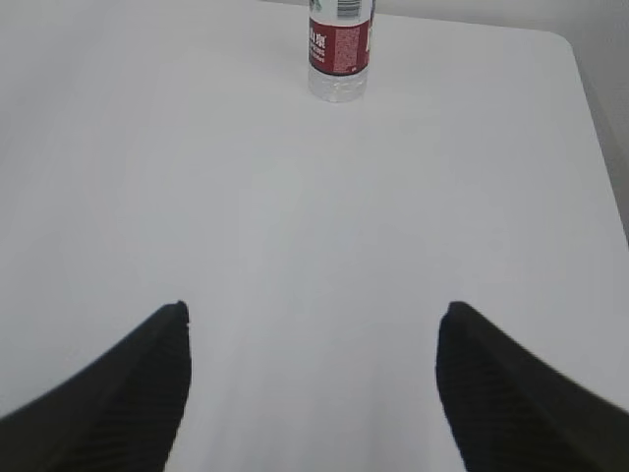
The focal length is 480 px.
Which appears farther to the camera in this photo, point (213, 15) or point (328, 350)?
point (213, 15)

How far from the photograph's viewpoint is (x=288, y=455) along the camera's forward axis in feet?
0.994

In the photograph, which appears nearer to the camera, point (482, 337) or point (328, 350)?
point (482, 337)

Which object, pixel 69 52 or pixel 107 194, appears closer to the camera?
pixel 107 194

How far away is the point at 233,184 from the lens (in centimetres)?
44.1

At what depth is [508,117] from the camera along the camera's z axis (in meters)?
0.506

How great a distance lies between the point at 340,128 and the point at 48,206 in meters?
0.277

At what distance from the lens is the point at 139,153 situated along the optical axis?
0.460 meters

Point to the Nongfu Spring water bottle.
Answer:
[341, 49]

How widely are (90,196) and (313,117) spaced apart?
225mm

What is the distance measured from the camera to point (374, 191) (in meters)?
0.440

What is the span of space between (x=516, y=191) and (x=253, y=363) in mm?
281

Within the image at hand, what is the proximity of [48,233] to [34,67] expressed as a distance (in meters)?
0.235

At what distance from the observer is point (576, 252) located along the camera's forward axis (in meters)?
0.404

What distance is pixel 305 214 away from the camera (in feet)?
1.382

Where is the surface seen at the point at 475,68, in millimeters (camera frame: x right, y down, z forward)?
(182, -172, 557)

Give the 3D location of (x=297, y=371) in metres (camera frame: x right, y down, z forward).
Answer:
(-0.013, 0.106, 0.336)

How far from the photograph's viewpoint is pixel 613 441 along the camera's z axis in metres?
0.064
